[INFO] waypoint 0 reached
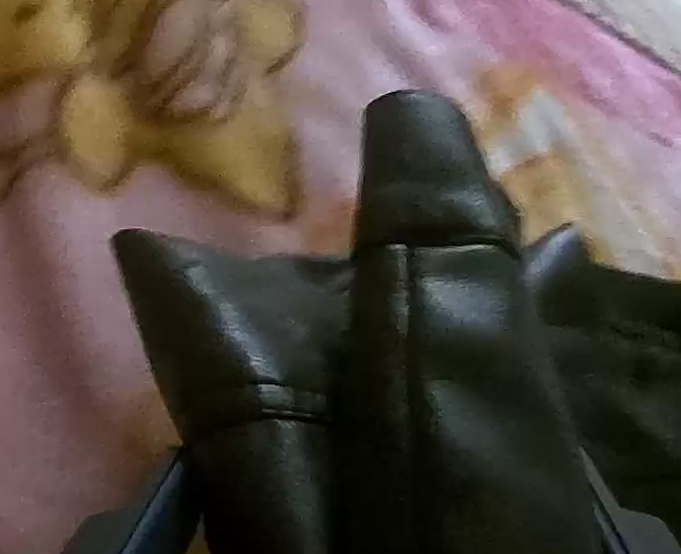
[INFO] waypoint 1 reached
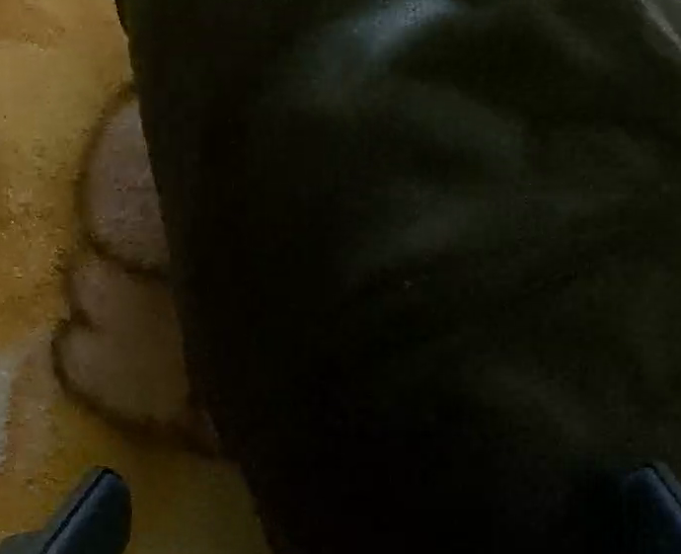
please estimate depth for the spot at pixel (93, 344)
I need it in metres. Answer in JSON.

{"result_m": 0.159}

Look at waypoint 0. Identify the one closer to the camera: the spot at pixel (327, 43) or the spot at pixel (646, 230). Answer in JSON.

{"result": "spot at pixel (327, 43)"}

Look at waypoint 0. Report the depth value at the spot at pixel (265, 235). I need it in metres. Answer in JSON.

{"result_m": 0.248}

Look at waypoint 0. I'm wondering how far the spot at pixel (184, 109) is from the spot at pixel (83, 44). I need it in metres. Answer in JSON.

{"result_m": 0.060}

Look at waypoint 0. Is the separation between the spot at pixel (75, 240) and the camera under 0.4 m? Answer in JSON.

{"result": true}

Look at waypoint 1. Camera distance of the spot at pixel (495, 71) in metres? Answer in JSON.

{"result_m": 0.115}

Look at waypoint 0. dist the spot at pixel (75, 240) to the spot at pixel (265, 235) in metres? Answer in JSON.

{"result_m": 0.078}

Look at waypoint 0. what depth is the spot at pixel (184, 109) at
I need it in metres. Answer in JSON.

{"result_m": 0.258}

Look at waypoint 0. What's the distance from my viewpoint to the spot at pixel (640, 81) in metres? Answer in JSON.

{"result_m": 0.550}

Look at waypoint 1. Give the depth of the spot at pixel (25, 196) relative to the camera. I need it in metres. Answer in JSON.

{"result_m": 0.171}

